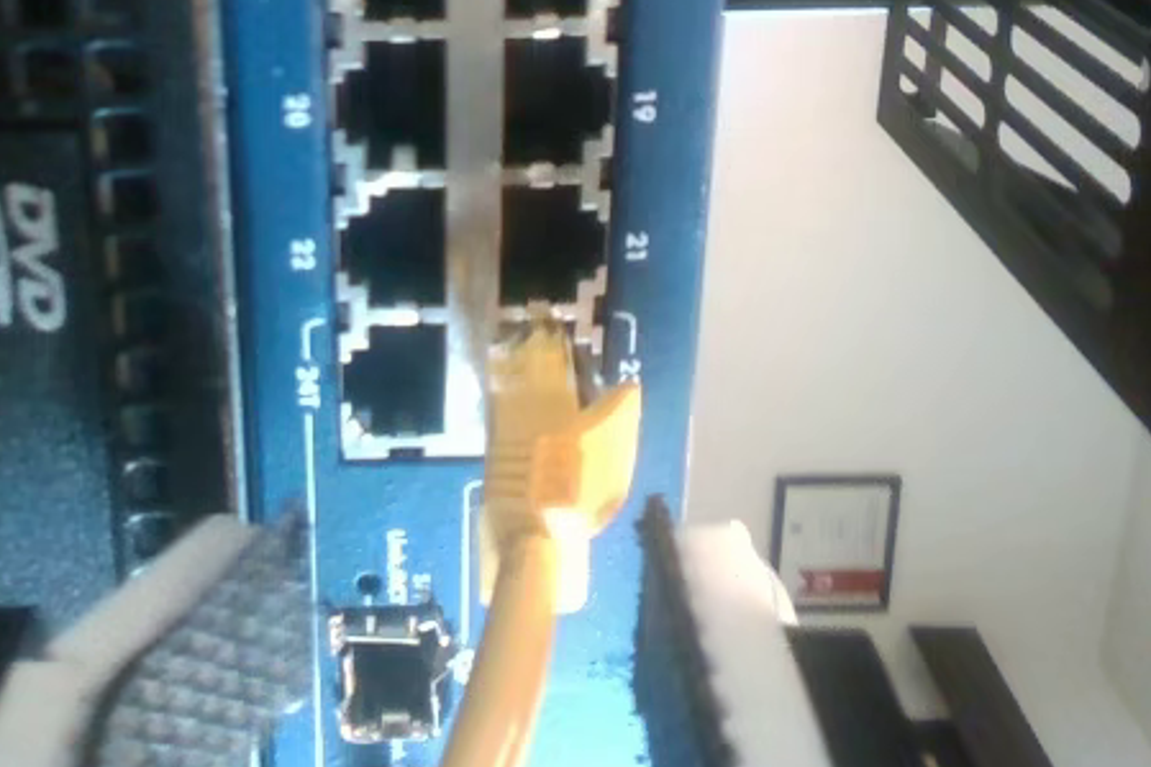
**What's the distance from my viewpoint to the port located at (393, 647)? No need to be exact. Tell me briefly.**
The camera sees the port located at (393, 647) at a depth of 16 cm.

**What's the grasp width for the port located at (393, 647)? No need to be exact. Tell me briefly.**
The physical width of the port located at (393, 647) comes out to 1 cm.

